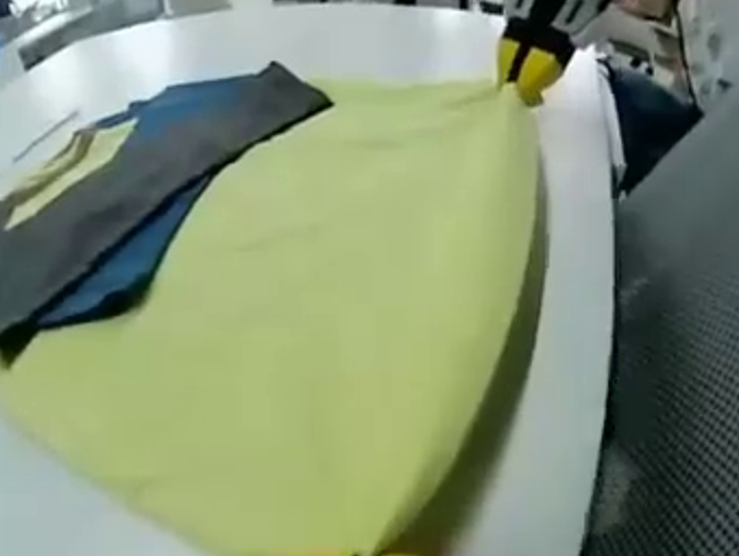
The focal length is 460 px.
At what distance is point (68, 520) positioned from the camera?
0.139 meters

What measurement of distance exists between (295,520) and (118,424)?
0.098 m

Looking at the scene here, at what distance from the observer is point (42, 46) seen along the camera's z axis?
2250 millimetres

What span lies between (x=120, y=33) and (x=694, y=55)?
1.230 metres

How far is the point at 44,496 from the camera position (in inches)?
5.74

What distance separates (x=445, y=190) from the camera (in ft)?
0.875

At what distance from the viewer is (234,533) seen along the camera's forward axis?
0.451ft

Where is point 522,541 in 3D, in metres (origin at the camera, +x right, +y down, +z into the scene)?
(0.054, 0.089, 0.134)

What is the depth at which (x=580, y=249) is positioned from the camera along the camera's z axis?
0.777 feet

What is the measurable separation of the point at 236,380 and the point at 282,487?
5.5 centimetres

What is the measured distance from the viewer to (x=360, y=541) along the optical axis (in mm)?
118

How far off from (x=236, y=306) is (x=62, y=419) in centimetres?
10.2

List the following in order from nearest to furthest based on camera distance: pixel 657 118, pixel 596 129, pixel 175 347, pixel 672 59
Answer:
pixel 175 347 → pixel 596 129 → pixel 657 118 → pixel 672 59

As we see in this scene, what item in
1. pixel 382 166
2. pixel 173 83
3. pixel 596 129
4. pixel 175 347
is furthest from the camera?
pixel 173 83

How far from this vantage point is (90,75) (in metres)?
0.608

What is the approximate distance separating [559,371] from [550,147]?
0.663 ft

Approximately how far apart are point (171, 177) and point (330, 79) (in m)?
0.191

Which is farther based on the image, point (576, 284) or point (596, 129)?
point (596, 129)

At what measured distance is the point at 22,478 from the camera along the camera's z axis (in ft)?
0.495

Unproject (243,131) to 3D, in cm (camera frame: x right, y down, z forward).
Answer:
(-9.6, -11.6, 33.7)

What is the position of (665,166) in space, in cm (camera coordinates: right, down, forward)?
(18.4, -7.9, 24.1)

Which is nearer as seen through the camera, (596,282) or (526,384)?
(526,384)

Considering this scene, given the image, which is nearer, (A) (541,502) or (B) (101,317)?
(A) (541,502)
